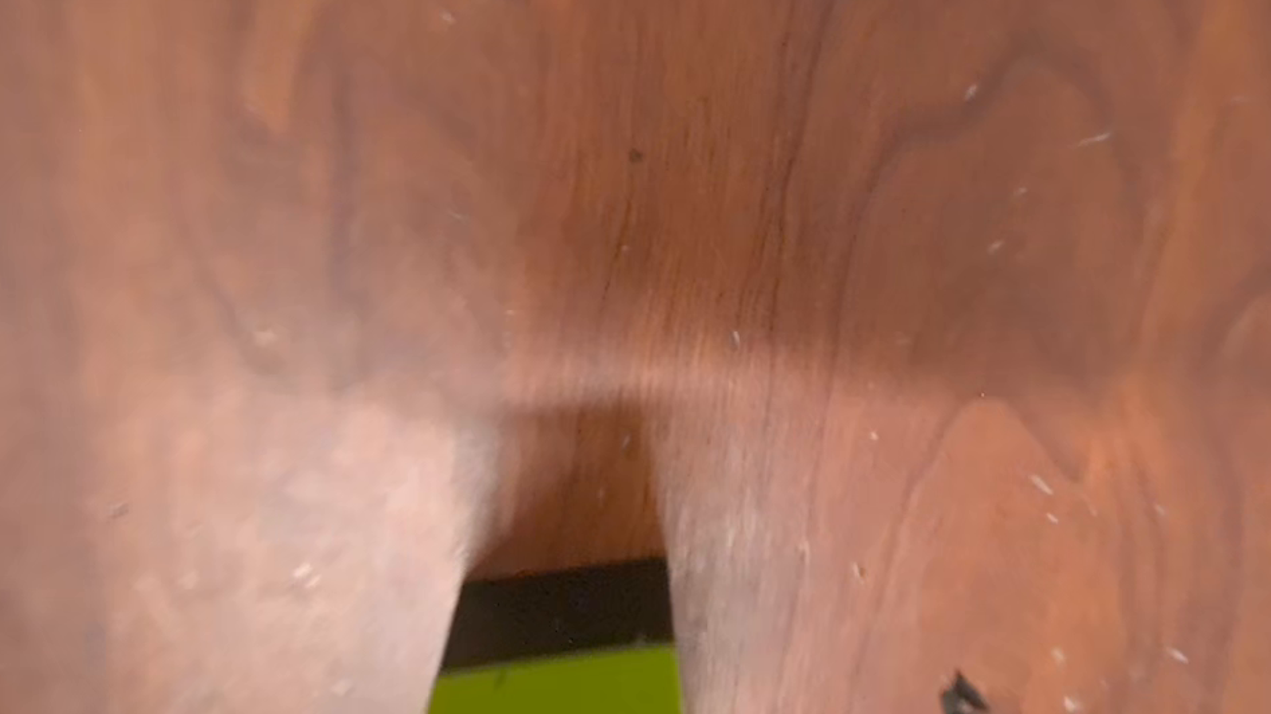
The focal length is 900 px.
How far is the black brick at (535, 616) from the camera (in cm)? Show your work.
Physical span ≈ 3.1 cm
Edges: (450, 629), (668, 597)
Apparent span = √((668 - 450)² + (629 - 597)²) = 220 px
Depth = focal length × physical span / apparent span = 900 × 3.1 / 220 = 12.7 cm
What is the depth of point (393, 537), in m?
0.13
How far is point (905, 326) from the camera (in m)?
0.13
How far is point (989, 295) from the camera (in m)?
0.12
